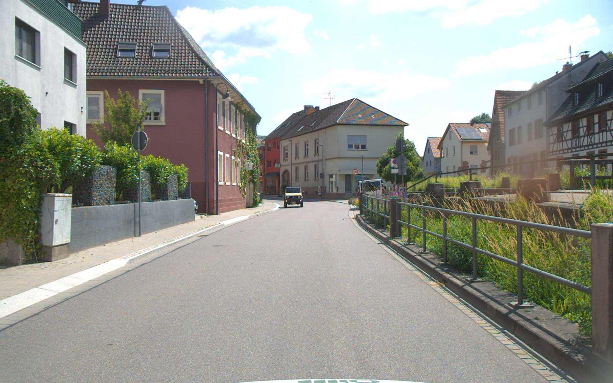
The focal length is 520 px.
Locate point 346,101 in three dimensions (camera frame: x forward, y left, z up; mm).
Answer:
(69518, -4774, 11209)

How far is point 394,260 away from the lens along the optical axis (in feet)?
36.3

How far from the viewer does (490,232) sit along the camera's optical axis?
887cm

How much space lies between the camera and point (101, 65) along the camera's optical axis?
28.2m

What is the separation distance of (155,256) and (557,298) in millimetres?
8375

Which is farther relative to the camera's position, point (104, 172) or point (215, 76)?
point (215, 76)

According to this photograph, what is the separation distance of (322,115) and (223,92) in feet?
141

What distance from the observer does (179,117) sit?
28.7 metres

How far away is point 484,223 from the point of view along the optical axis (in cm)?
909

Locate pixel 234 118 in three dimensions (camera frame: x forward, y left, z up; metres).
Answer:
(35.30, 5.30, 4.54)

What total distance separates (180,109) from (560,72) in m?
42.7

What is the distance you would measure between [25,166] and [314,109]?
70.4 metres

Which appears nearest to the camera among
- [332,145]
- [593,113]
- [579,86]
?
[593,113]

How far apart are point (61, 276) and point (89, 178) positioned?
16.9 ft

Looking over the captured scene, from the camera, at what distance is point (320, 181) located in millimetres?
67396

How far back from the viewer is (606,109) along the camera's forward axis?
3763cm

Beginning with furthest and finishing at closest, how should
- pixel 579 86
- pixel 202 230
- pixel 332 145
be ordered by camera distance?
pixel 332 145 > pixel 579 86 > pixel 202 230

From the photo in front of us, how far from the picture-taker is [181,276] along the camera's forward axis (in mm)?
8819

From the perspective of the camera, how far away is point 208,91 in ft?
95.0

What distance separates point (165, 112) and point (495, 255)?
79.5 ft

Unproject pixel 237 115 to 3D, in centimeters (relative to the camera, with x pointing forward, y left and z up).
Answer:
(3716, 535, 504)

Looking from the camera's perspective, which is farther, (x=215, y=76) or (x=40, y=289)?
(x=215, y=76)

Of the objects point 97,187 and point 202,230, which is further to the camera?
point 202,230
